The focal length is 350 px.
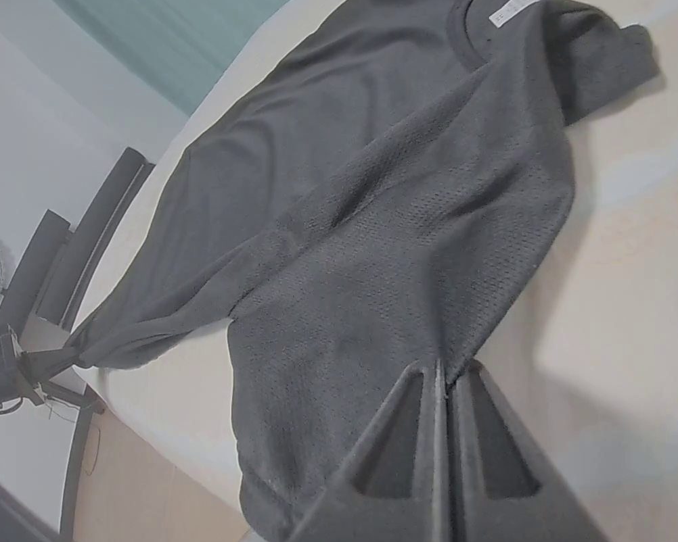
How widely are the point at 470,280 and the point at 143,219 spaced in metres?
0.75

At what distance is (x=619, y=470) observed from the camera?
62 mm

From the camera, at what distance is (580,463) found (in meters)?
0.07

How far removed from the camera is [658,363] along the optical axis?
0.06 meters

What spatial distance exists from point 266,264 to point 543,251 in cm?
13.3

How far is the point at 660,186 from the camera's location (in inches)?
2.80

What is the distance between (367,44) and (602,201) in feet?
0.84

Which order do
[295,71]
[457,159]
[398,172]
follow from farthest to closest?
[295,71]
[398,172]
[457,159]

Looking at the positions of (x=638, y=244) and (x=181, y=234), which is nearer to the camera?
(x=638, y=244)

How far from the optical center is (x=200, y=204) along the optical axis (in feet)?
1.27

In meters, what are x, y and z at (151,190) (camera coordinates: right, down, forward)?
(-0.460, -0.171, 0.823)

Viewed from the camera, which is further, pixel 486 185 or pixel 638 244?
pixel 486 185

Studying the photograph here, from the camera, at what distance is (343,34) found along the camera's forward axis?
0.30 meters

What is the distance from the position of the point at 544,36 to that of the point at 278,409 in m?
0.18

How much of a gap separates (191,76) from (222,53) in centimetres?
36.5

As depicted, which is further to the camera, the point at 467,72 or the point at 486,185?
the point at 467,72

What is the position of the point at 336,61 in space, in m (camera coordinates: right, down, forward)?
(-0.011, -0.196, 0.299)

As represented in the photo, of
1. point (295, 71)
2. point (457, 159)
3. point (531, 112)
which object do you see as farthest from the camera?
point (295, 71)

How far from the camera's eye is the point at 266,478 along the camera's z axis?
0.440ft

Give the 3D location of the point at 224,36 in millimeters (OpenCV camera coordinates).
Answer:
(-749, -1306, 1780)

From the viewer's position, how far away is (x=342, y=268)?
143mm

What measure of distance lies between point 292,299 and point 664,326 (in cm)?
13.8

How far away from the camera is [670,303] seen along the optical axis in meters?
0.06
